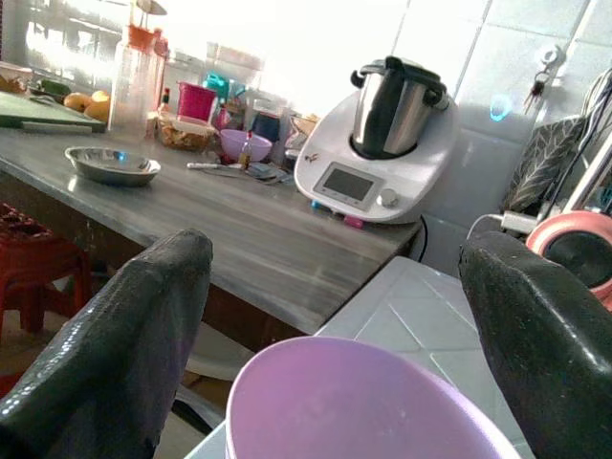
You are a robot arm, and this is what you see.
Measured from the camera, the spot at <455, 436> is 0.215m away.
The spot at <249, 382> and the spot at <162, 411> are 0.119m apart.
Comparing the spot at <498, 151> with the spot at <348, 184>, the nearer to the camera is the spot at <348, 184>.
The vector from the spot at <517, 232> to the spot at <498, 151> has a length of 0.285m.
Of the two, the spot at <249, 382> and the spot at <517, 232>, the farther is the spot at <517, 232>.
The spot at <162, 411> lies at roughly 0.073m from the camera.
The spot at <413, 164> sits 0.790m from the camera.
